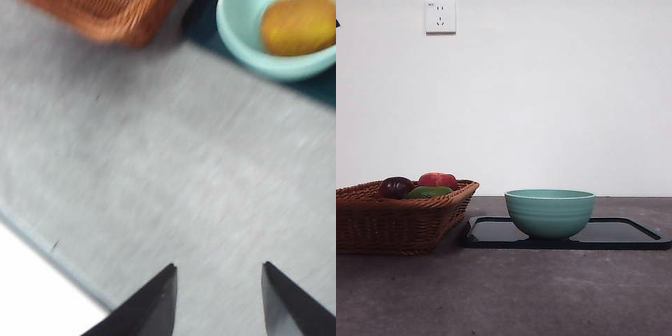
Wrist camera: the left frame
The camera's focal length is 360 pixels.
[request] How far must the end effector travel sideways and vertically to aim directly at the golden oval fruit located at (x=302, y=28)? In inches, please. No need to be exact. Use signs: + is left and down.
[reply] [-3, -3]
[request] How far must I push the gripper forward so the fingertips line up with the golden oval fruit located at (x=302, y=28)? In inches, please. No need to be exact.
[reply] 8
